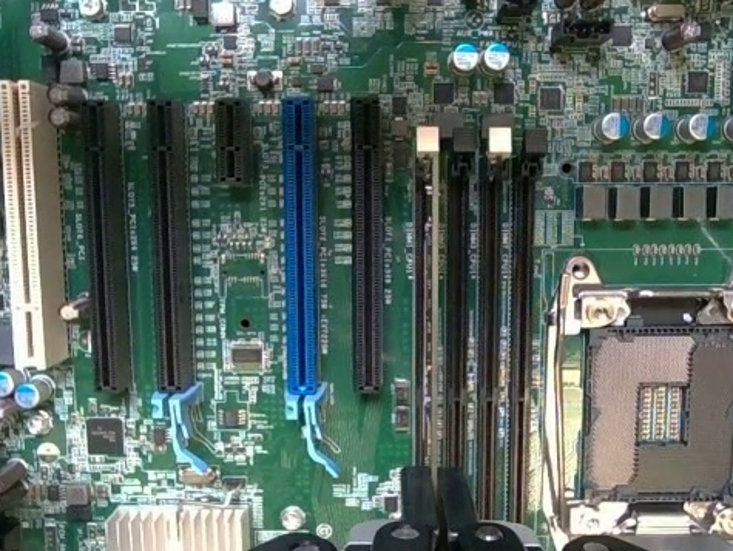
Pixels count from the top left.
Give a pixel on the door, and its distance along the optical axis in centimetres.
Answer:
not in the image
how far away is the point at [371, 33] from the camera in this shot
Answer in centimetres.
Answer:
18.5
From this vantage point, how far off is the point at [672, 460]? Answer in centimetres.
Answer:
19.6
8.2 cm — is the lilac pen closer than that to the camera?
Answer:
no lilac pen in this image
